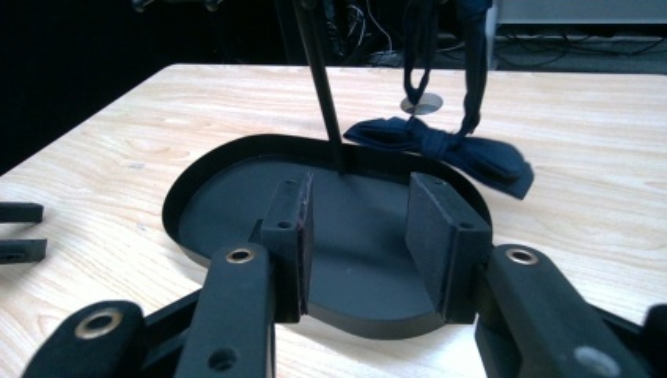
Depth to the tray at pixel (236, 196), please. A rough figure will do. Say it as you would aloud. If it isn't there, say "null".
thirty-five centimetres
